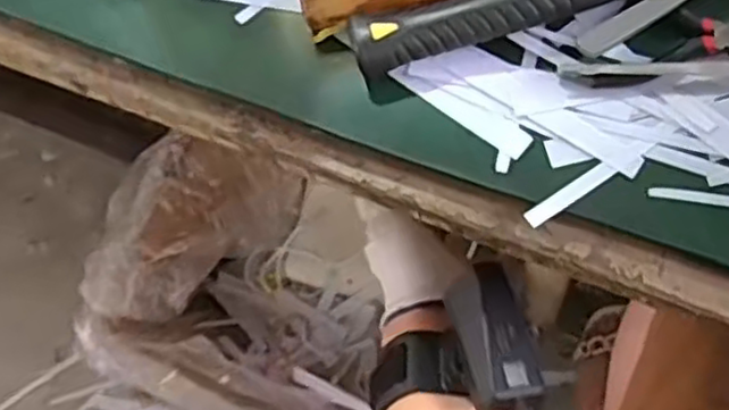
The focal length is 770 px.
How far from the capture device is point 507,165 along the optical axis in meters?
0.338

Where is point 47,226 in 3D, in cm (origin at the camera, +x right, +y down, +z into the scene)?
(-43.5, 2.1, 127.9)

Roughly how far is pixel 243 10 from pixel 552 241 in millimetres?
187

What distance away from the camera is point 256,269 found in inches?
42.36

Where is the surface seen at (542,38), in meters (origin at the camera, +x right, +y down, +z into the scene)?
(0.086, -0.080, 0.358)

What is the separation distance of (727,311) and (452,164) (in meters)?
0.136

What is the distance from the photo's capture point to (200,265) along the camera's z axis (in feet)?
3.113

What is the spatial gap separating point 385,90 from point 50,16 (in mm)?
167

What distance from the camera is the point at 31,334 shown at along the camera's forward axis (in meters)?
1.233

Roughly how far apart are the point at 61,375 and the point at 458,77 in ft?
3.250

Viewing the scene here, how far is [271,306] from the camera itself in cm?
104.9

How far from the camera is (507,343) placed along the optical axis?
375mm

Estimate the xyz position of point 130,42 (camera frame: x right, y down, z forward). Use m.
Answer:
(-0.106, -0.080, 0.399)

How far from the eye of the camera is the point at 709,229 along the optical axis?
312 mm

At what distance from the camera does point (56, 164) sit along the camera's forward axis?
131.1 centimetres

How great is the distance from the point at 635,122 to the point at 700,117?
31 millimetres

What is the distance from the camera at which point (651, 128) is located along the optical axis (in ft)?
1.097

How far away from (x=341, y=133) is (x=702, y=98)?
168 millimetres
